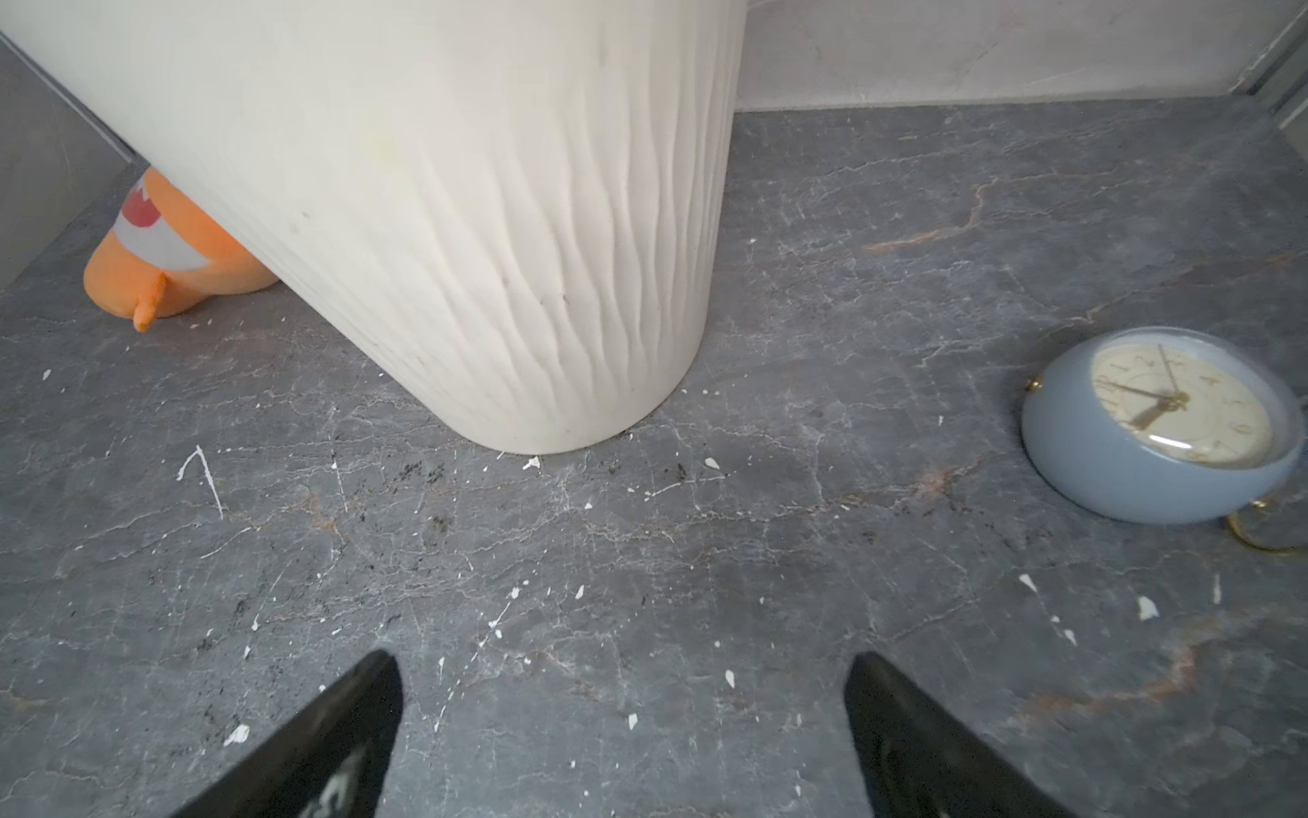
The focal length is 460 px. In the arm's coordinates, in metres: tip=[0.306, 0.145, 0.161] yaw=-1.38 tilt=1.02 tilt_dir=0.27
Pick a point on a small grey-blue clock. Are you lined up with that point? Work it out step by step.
Small grey-blue clock: at (1160, 421)
Going straight down, the gripper lands at: (661, 690)
Offset right in the picture ≈ 0.230 m
Offset up in the picture ≈ 0.092 m
Picture right, in the arm's axes = (cos(yaw), sin(yaw)) = (cos(-1.38), sin(-1.38)) = (0.190, -0.982)
Picture up, in the arm's axes = (-sin(yaw), cos(yaw)) = (0.982, 0.190)
Move = offset right × picture right + offset up × picture up = 0.230 × (0.190, -0.982) + 0.092 × (0.982, 0.190) = (0.134, -0.208) m
Goal = tip + move = (0.306, 0.145) + (0.134, -0.208) = (0.440, -0.063) m
Distance to move = √(0.134² + (-0.208)²) = 0.247 m
Lined up (within 0.02 m)? 0.247 ≥ 0.02, so no
